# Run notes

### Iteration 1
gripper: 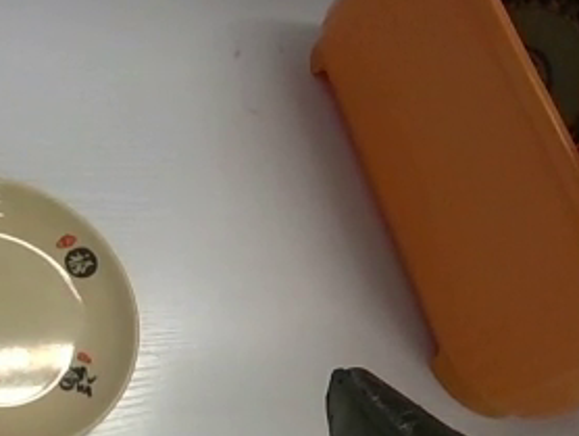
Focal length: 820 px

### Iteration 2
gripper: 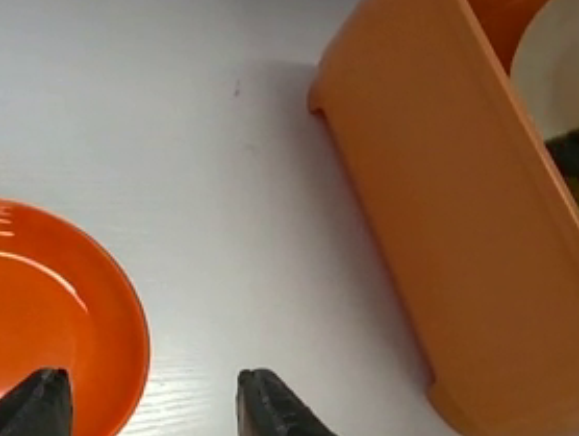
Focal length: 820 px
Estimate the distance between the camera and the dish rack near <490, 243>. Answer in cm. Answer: about 50.9 centimetres
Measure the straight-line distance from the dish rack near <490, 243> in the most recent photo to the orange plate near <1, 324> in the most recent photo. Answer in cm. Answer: about 29.0 centimetres
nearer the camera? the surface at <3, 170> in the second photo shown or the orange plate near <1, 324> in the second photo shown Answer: the orange plate near <1, 324> in the second photo shown
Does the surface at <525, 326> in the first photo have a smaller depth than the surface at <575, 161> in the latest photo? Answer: yes
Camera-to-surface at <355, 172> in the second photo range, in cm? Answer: about 61.8 centimetres
